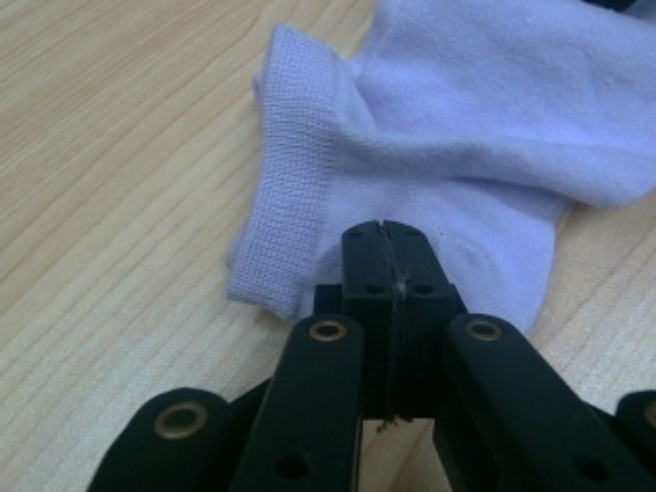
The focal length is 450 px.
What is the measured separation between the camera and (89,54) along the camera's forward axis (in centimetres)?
15.8

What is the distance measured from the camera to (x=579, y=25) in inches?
5.01

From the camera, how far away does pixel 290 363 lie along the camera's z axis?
0.064m

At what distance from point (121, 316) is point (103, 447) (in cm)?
3.2

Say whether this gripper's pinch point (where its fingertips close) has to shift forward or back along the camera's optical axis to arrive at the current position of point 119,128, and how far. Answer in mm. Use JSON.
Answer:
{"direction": "forward", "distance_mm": 31}

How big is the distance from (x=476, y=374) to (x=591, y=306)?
0.069m

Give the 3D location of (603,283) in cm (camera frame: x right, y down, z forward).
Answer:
(7.1, 1.0, 11.3)

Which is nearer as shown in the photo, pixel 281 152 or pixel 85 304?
pixel 281 152

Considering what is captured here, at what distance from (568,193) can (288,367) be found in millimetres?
79

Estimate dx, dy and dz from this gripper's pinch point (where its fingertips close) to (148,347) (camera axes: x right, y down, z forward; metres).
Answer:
(-0.058, 0.018, 0.002)

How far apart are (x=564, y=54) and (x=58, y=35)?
171mm

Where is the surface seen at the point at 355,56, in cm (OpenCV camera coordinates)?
(0.9, -6.0, 14.0)

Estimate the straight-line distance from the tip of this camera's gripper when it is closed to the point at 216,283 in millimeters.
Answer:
43

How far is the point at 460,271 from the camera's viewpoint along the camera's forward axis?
9.5cm

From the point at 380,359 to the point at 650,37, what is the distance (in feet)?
0.369

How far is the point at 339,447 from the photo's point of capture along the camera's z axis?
5.0cm

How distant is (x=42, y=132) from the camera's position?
0.478 feet

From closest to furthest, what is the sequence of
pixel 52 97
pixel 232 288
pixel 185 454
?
pixel 185 454 < pixel 232 288 < pixel 52 97

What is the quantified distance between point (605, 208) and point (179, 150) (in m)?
0.122

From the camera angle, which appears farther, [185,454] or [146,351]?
[146,351]

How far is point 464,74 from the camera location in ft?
0.404

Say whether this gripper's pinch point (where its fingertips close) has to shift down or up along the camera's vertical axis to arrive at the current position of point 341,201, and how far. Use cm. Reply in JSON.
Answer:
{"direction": "up", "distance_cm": 1.8}

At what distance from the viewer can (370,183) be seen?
10.3 cm

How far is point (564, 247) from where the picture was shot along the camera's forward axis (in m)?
0.112

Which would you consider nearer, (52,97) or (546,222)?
(546,222)

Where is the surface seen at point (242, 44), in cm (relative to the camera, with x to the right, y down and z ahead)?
(-2.9, -6.9, 15.3)

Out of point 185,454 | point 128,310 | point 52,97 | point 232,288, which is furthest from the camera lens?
point 52,97
